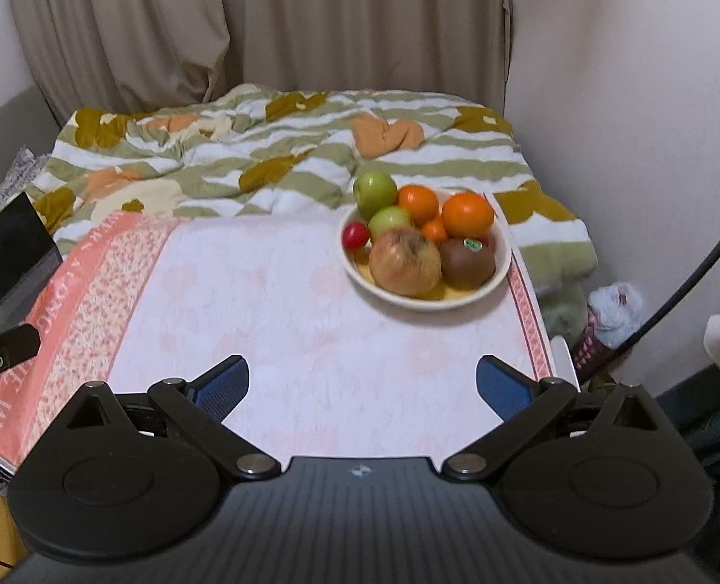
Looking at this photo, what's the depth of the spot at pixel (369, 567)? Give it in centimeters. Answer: Roughly 3.7 centimeters.
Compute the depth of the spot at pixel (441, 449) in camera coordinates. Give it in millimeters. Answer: Roughly 282 millimeters.
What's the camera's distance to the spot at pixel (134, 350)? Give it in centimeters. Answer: Roughly 34.7 centimeters.
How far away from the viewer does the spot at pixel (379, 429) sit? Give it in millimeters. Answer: Roughly 297 millimeters.
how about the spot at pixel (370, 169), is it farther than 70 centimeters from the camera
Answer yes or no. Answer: Yes.
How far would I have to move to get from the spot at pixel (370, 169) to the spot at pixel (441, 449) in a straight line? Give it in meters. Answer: Roughly 0.763 meters.
